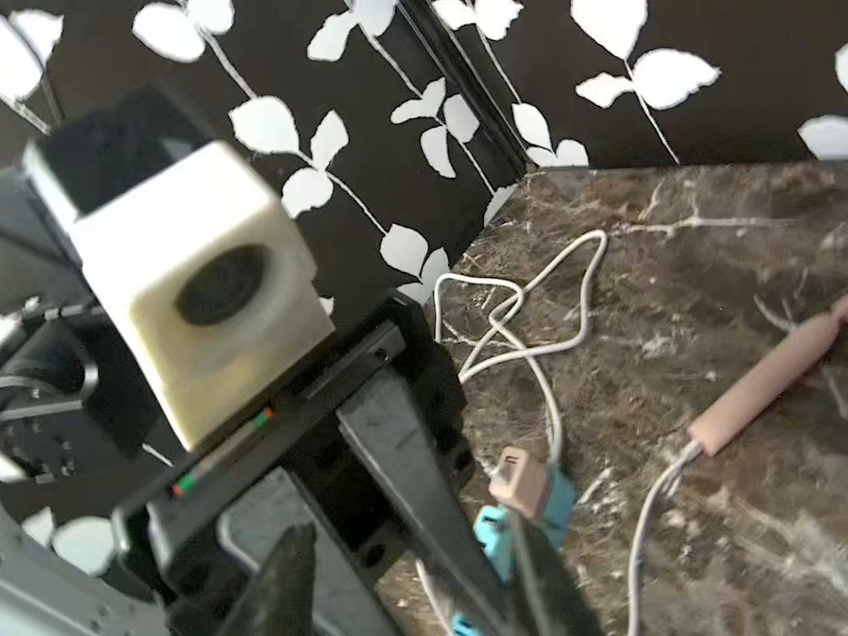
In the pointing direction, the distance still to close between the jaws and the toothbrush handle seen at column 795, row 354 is 27 cm.
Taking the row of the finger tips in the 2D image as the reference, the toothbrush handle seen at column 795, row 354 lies above it.
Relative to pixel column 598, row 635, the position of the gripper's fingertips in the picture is higher.
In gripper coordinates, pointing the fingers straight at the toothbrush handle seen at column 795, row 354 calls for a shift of 30 cm to the right and 16 cm down.
